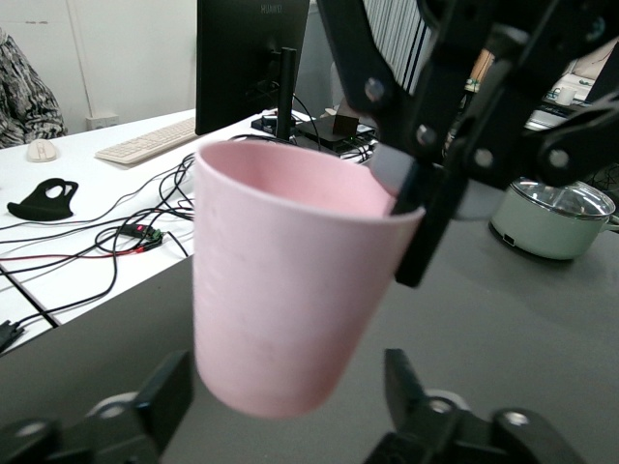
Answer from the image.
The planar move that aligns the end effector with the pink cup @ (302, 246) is 8 mm right and 65 mm up.
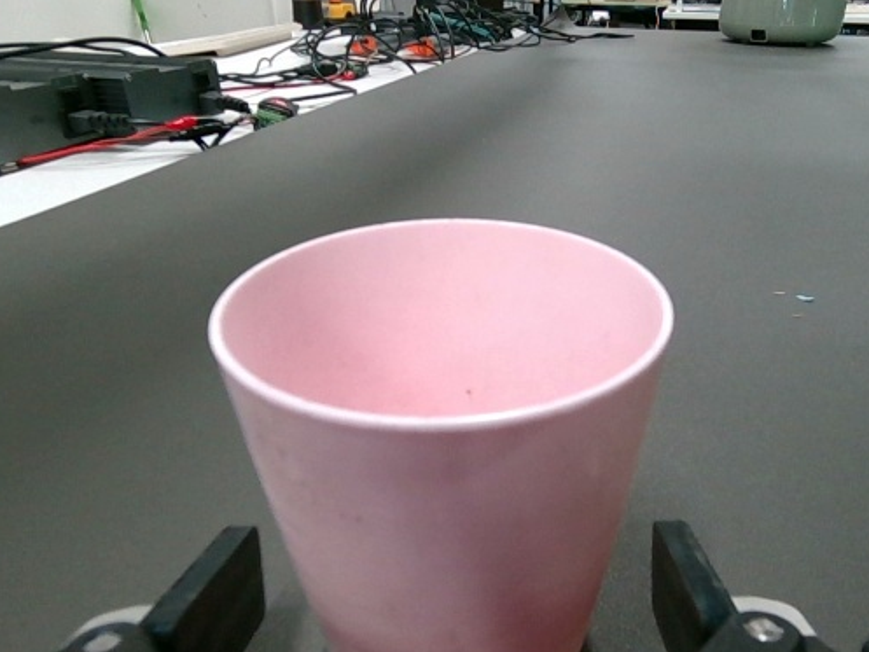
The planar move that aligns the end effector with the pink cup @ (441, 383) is 4 mm left and 47 mm up.
